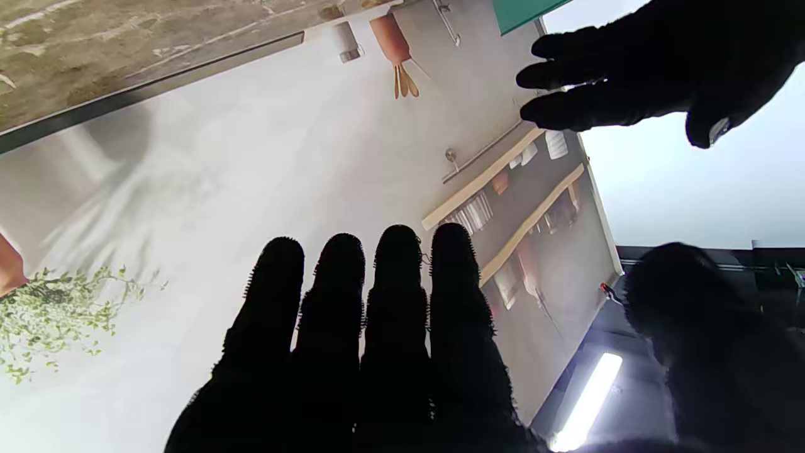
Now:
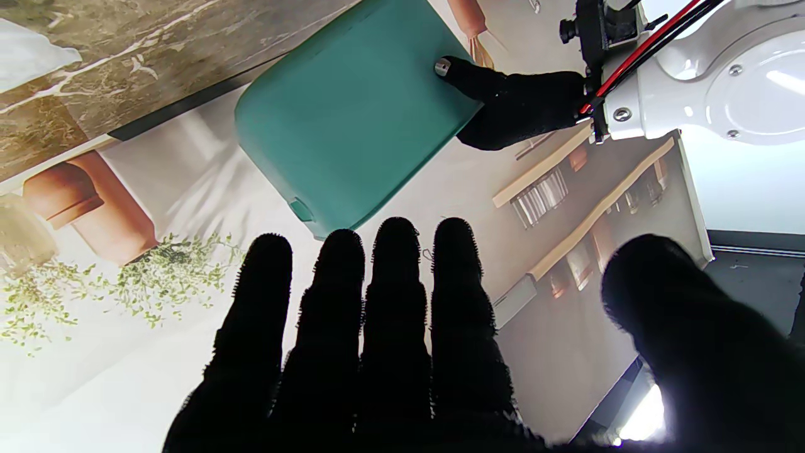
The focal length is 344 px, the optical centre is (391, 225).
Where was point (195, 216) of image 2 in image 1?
[79, 247]
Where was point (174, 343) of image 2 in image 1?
[47, 401]
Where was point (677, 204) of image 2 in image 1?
[589, 225]
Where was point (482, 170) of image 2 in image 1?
[411, 193]
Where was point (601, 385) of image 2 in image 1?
[533, 401]
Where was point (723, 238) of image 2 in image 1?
[628, 253]
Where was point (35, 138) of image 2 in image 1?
out of view
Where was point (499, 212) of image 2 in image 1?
[427, 234]
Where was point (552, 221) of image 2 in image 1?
[479, 242]
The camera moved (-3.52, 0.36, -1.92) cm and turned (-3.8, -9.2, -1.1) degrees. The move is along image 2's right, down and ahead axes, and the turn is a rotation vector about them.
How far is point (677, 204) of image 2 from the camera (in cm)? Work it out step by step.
In image 1: (589, 225)
Lens distortion: small
Corrected for the turn = (589, 225) rotated by (3.8, 9.2, 1.1) degrees = (672, 206)
Parallax in x = 672 − 677 = -5 px, too small to triangulate
Depth by eye ≈ 113.7 cm
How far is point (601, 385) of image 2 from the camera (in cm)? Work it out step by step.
In image 1: (533, 401)
Lens distortion: small
Corrected for the turn = (533, 401) rotated by (3.8, 9.2, 1.1) degrees = (593, 389)
Parallax in x = 593 − 601 = -8 px, too small to triangulate
Depth by eye ≈ 96.6 cm
